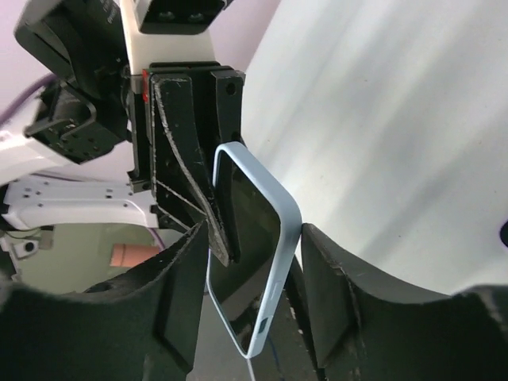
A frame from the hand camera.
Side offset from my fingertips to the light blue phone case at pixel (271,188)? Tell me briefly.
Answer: Approximately 0.8 cm to the right.
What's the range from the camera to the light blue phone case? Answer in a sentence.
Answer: It's about 14.7 cm away.
